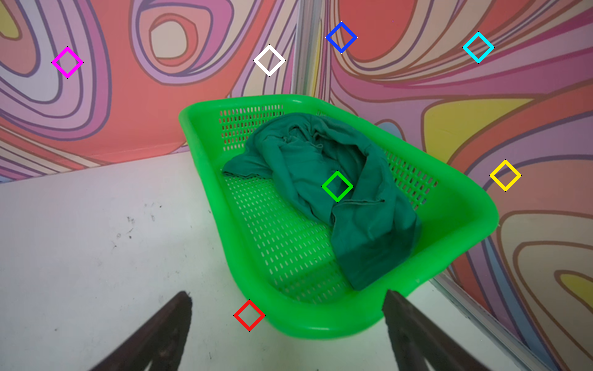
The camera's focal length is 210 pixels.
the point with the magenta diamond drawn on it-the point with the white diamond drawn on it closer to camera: point with the magenta diamond drawn on it
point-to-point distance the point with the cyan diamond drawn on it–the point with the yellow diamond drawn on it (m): 0.129
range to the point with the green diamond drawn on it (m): 0.285
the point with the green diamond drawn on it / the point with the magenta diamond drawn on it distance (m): 0.438
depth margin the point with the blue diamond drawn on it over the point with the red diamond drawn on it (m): 0.177
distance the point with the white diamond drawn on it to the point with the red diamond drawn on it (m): 0.443
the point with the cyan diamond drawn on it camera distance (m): 0.216
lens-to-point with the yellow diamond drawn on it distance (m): 0.219
